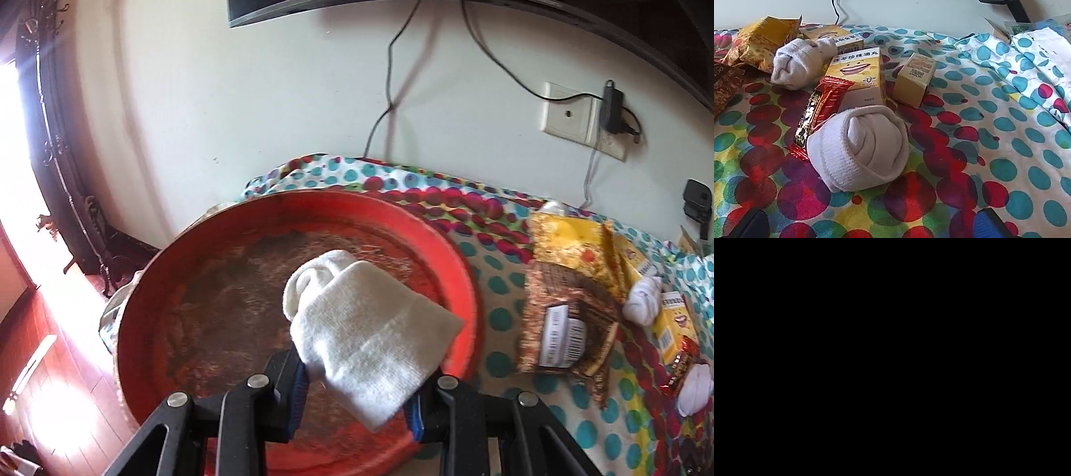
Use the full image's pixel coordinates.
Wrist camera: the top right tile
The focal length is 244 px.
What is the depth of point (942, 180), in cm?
15.8
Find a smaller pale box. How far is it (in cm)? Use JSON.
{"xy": [913, 80], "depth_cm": 21.0}
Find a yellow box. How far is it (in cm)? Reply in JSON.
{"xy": [862, 77], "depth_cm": 19.0}
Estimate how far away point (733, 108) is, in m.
0.217
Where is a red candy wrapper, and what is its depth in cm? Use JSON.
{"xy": [820, 112], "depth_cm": 16.1}
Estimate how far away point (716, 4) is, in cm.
40.8
